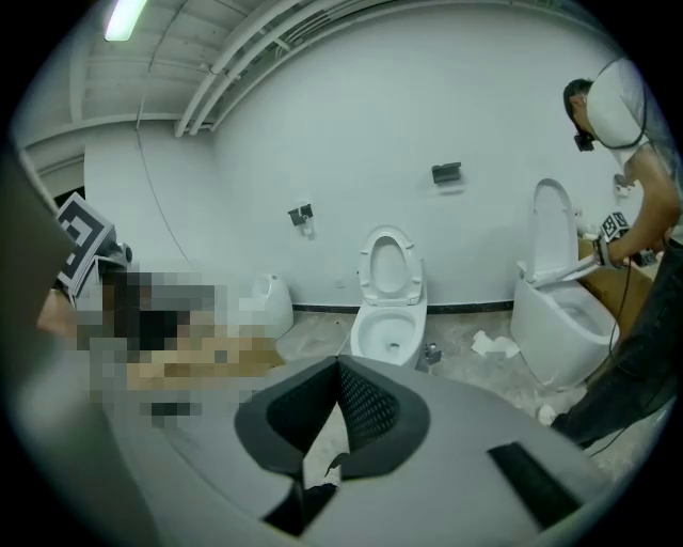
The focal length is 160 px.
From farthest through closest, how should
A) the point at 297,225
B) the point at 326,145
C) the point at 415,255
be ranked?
the point at 297,225, the point at 326,145, the point at 415,255

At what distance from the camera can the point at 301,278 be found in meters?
1.64

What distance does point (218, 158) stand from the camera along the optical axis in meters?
1.41

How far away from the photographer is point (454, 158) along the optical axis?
2.448 feet

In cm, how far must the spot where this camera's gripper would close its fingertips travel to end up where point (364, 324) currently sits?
78.1

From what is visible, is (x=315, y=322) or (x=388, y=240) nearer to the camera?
(x=388, y=240)

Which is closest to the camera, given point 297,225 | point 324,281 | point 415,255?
point 415,255

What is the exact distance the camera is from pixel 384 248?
0.89 m

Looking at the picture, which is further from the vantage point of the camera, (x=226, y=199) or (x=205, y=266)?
(x=226, y=199)

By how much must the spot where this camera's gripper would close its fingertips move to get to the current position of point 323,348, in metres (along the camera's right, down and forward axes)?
(-0.127, 0.557, 1.109)

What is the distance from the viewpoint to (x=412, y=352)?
562 millimetres

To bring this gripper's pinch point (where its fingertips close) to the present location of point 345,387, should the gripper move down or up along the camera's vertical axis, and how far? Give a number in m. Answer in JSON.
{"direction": "down", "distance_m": 0.022}

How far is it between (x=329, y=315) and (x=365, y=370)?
5.217 feet

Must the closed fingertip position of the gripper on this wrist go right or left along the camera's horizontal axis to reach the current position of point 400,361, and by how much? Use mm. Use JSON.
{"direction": "right", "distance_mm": 232}

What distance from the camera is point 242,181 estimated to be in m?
1.42

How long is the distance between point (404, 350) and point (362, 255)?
54.8 cm

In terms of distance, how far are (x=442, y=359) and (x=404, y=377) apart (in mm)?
1077

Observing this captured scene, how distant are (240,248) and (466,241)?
231.6 centimetres

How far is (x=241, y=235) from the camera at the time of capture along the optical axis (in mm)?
1762

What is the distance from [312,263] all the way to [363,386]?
146.8 centimetres

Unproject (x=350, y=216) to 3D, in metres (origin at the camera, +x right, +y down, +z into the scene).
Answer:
(0.076, -0.429, 1.179)

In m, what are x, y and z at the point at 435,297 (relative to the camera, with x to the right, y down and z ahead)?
(0.760, 0.197, 1.164)

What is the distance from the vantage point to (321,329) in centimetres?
144.3

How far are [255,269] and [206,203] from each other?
998mm

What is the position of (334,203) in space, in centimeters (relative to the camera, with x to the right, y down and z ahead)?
(-4.6, -53.6, 118.4)

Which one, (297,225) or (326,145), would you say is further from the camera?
(297,225)

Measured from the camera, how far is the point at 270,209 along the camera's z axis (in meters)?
1.44
